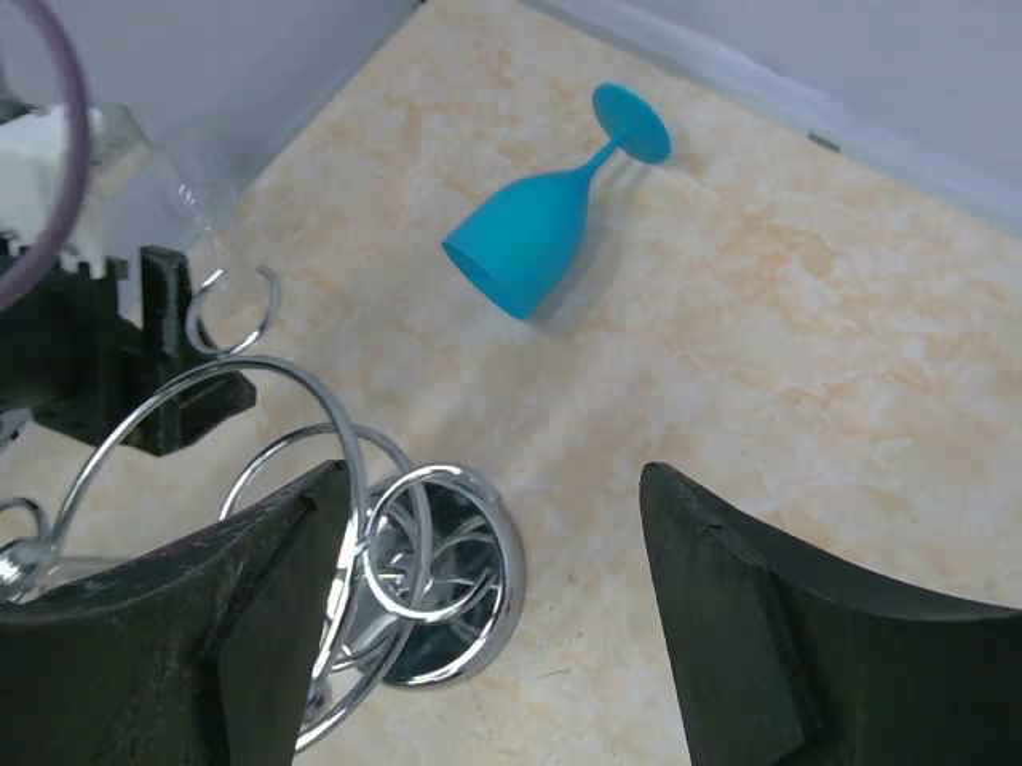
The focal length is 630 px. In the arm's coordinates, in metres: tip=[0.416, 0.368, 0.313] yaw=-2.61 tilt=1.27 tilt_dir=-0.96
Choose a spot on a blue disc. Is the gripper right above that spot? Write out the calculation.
Blue disc: at (618, 110)
Spot straight below the gripper: (606, 579)
Gap right in the image ≈ 0.035 m
Gap up in the image ≈ 0.325 m
Image right, in the arm's axes = (cos(yaw), sin(yaw)) = (cos(-2.61), sin(-2.61)) = (-0.862, -0.507)
Image up, in the arm's axes = (-sin(yaw), cos(yaw)) = (0.507, -0.862)
Move = gap right × image right + gap up × image up = 0.035 × (-0.862, -0.507) + 0.325 × (0.507, -0.862) = (0.135, -0.298) m
New position = tip + move = (0.416, 0.368) + (0.135, -0.298) = (0.551, 0.070) m
Distance to move = √(0.135² + (-0.298)²) = 0.327 m
Lined up (within 0.02 m)? 0.327 ≥ 0.02, so no
